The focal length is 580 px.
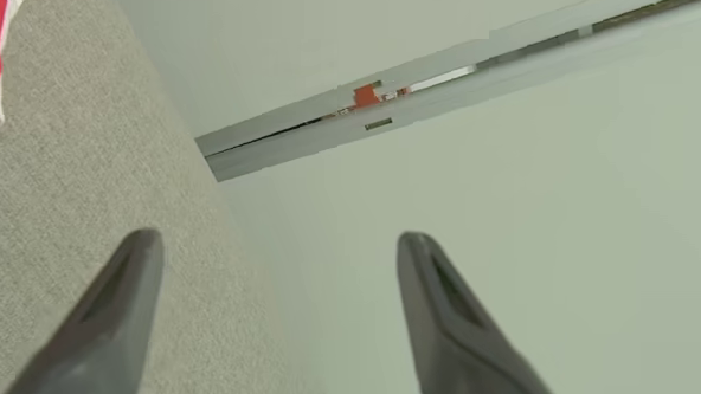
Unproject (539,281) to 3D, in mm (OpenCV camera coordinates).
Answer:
(281, 126, 910)

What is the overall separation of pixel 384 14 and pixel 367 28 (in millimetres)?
24

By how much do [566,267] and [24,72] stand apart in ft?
2.69

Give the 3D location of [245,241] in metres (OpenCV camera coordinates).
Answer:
(-0.086, 0.037, 0.472)

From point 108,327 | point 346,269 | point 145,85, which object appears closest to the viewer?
point 108,327

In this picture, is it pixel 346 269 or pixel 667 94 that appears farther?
pixel 346 269

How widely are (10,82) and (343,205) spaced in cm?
61.1

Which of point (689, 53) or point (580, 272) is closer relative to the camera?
point (689, 53)

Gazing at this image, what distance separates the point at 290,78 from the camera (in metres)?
0.72

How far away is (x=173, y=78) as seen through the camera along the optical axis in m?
0.71

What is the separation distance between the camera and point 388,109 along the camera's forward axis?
2.472 ft

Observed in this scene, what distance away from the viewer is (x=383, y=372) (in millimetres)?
1001

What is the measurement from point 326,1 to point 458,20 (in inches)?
6.11

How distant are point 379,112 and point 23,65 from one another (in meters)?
0.55

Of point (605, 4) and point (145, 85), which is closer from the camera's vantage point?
point (145, 85)

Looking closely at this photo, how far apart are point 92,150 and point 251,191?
1.732ft

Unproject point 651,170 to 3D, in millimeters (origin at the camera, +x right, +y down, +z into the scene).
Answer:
(395, -34, 824)

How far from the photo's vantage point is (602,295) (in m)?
0.93

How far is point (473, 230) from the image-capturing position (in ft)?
2.81

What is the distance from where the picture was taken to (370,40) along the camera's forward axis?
0.70 metres

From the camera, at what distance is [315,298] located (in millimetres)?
909

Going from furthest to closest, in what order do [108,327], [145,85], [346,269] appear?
[346,269], [145,85], [108,327]

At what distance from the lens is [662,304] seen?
3.111 ft
